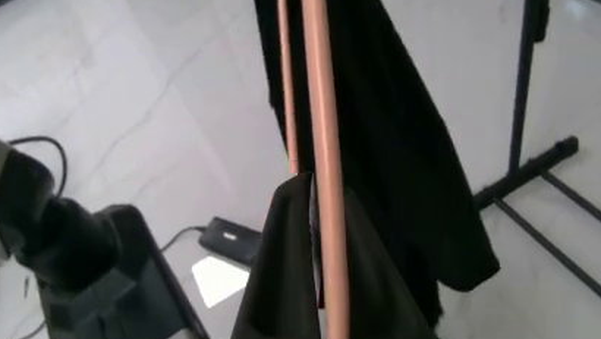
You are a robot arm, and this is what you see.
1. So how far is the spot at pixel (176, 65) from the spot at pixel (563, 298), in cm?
169.3 cm
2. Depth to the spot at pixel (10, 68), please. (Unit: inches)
103.7 in
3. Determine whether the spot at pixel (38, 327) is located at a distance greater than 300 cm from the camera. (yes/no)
no
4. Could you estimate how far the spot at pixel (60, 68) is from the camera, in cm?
243.8 cm
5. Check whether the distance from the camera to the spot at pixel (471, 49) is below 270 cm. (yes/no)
yes
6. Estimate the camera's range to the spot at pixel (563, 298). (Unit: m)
1.066 m
